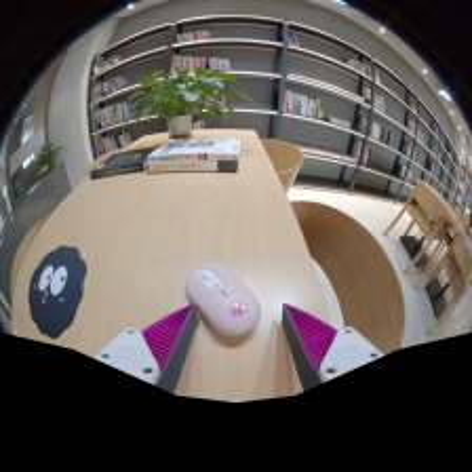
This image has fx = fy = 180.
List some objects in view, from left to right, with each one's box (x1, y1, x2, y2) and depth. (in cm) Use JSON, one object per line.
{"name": "wooden table", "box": [13, 129, 329, 400], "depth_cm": 29.3}
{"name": "black book", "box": [91, 148, 156, 179], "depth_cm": 50.4}
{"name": "thick white book", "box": [143, 160, 219, 175], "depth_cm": 47.0}
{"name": "thick white book", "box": [148, 137, 240, 162], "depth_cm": 48.8}
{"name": "pink computer mouse", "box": [185, 263, 261, 335], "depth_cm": 17.4}
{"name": "wooden chair", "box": [261, 139, 303, 192], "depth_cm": 82.9}
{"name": "wooden chair", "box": [293, 202, 405, 354], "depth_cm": 32.0}

